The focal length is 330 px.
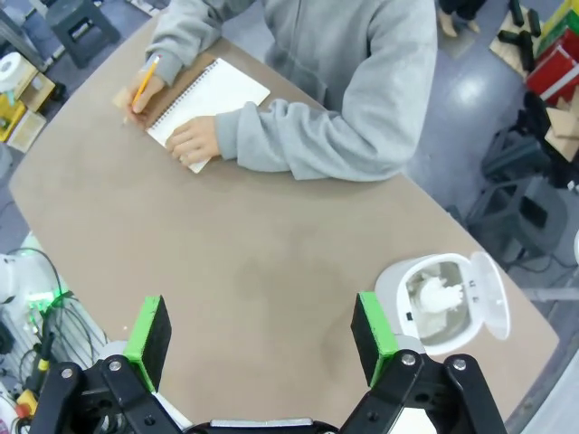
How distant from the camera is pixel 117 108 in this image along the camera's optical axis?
598mm

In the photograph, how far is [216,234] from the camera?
1.826ft

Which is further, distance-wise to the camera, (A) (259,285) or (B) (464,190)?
(B) (464,190)

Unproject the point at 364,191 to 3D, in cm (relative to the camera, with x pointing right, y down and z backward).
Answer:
(12.8, -6.0, -56.2)

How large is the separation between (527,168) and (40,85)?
2604 millimetres

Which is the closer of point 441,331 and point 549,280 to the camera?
point 441,331

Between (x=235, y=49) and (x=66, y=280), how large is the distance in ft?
1.926

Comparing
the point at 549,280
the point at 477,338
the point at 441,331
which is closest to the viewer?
the point at 441,331

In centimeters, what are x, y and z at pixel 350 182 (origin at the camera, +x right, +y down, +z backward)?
(10.5, -7.5, -56.5)

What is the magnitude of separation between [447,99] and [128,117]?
160.5 centimetres

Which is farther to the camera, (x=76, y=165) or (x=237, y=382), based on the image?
(x=76, y=165)

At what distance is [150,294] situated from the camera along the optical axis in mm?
543

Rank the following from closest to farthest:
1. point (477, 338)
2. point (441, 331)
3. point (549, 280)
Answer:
point (441, 331) → point (477, 338) → point (549, 280)

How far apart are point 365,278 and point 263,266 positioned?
0.563 feet

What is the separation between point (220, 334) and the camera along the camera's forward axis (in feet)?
1.745

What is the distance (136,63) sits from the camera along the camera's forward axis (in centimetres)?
61.3

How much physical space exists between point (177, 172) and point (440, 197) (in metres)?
1.311

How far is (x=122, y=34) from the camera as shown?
64.20 inches

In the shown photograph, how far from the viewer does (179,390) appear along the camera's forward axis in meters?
0.518

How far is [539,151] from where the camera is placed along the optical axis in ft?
3.508

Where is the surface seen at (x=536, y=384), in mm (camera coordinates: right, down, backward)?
(1359, 878, -1288)

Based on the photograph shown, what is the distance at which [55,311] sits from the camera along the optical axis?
0.664 meters

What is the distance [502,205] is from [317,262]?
1227 mm
